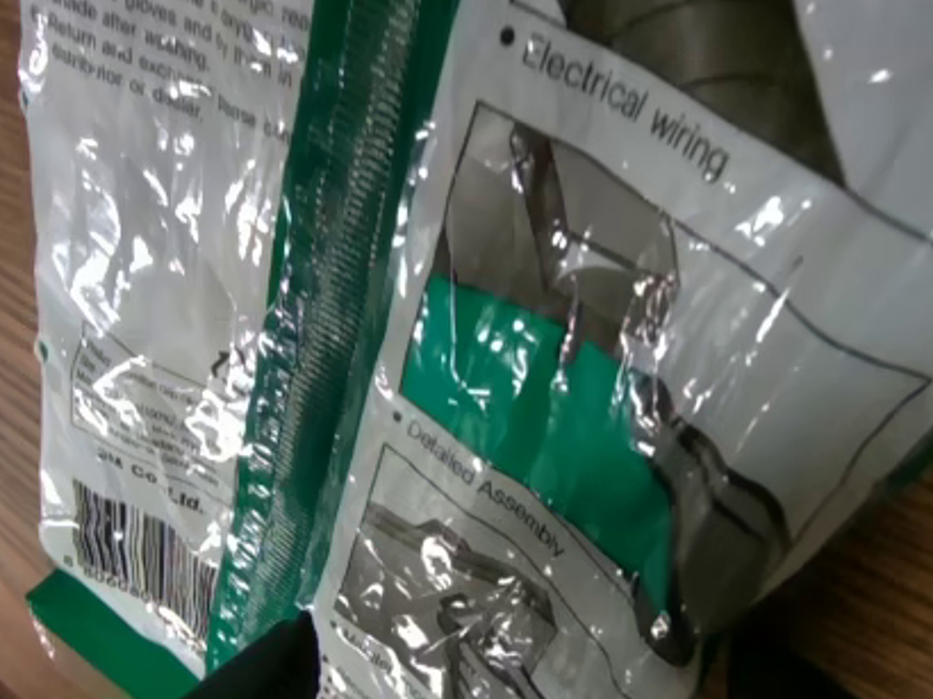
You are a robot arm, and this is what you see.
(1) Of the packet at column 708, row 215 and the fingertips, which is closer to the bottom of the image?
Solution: the fingertips
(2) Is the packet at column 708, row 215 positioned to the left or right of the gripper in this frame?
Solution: right
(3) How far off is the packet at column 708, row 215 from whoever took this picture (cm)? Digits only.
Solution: 6.4
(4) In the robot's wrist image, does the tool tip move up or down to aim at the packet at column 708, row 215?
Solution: up
